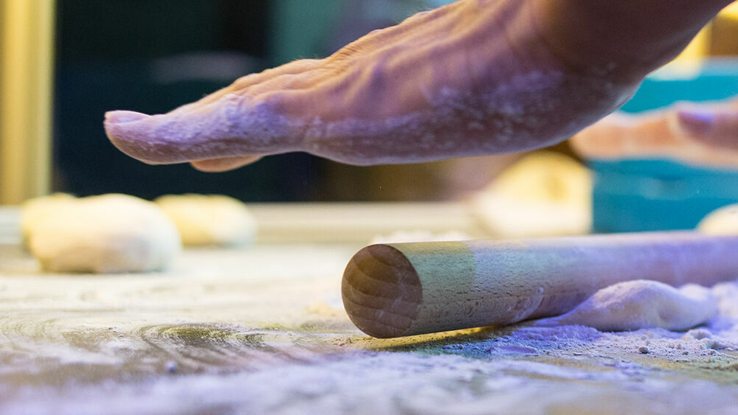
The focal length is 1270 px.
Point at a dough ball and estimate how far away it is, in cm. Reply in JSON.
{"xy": [640, 308], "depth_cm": 60.4}
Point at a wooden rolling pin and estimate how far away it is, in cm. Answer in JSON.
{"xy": [528, 274], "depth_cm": 58.9}
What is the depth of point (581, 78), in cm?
51.5
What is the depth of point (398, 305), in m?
0.538
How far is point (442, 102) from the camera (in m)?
0.518
